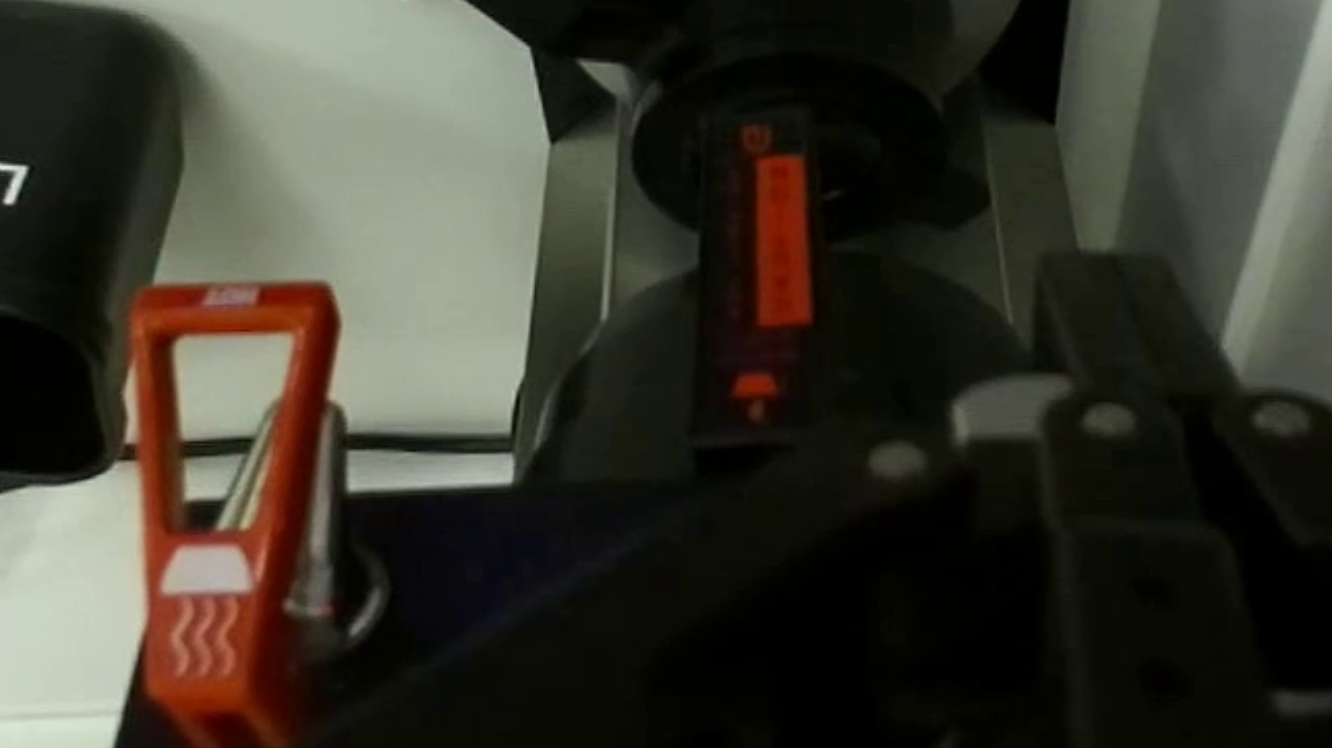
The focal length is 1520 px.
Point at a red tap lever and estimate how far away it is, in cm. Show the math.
Position in the image: (220, 633)
Edge pixels: (235, 284), (235, 724)
Size in pixels = 724 − 284 = 440 px
True size ≈ 5.9 cm
Distance = focal length × true size / size in pixels = 1520 × 5.9 / 440 = 20.4 cm
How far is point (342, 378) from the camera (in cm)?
82.7
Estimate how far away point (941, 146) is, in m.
0.436
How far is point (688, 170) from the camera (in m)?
0.425
